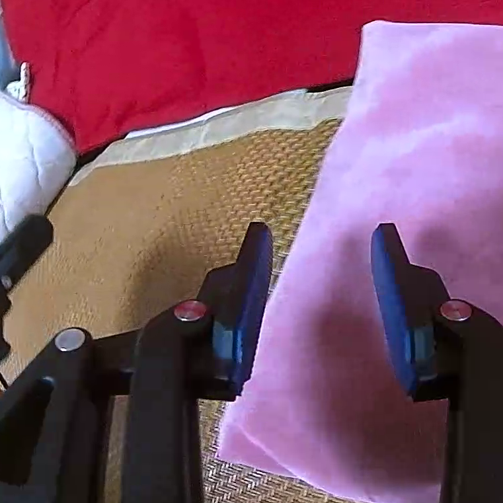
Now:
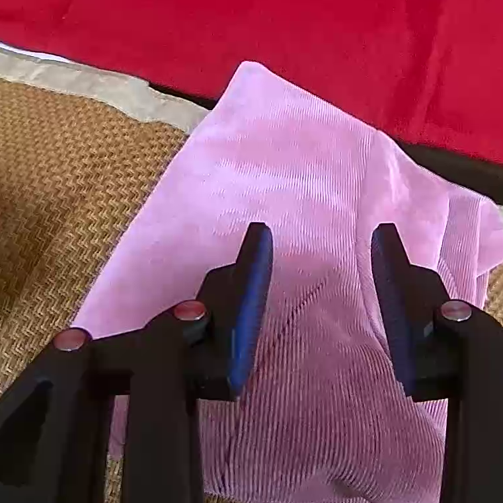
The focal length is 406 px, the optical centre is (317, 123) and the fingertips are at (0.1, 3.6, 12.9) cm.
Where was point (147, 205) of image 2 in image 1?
[306, 218]
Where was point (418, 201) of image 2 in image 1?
out of view
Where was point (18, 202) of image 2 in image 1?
[215, 256]
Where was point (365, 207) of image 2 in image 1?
out of view
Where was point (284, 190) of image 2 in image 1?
[429, 142]
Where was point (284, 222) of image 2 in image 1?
[436, 179]
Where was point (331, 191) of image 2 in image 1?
[481, 121]
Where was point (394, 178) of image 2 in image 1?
out of view
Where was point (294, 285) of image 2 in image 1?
[460, 241]
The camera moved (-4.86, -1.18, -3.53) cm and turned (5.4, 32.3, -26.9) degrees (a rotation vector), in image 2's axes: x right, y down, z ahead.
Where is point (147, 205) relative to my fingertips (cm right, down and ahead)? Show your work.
In image 1: (306, 218)
Lens distortion: large, but it has little effect on this depth
With the camera's turn undone = (306, 218) rotated by (-5.4, -32.3, 26.9) degrees = (-20, 204)
Parallax in x = -20 - 147 = -167 px
Pixels from centre = -20 - 317 = -337 px
Depth = (focal length · move right - pixels from centre · move ahead) / parallax = (406 · (-4.86) - (-337) · (-3.53)) / (-167) = (-1973.16 - 1189.61) / (-167) = -3162.77 / (-167) = 18.9 cm
Right of the camera ≈ -8.5 cm
Down from the camera ≈ 4.1 cm
From the fingertips = (right, down, depth) - fingertips = (-8.5, 4.1, 18.9) - (0.1, 3.6, 12.9) = (-8.6, 0.5, 6.0) cm
Would the fingertips close on that exact spot? no
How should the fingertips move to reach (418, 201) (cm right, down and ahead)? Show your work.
In image 1: out of view, so can't triangulate
Estimated depth ≈ 24.7 cm
Right of the camera ≈ 6.4 cm
Down from the camera ≈ 4.9 cm
From the fingertips = (right, down, depth) - fingertips = (6.4, 4.9, 24.7) - (0.1, 3.6, 12.9) = (6.3, 1.3, 11.8) cm
Would the fingertips close on that exact spot? no
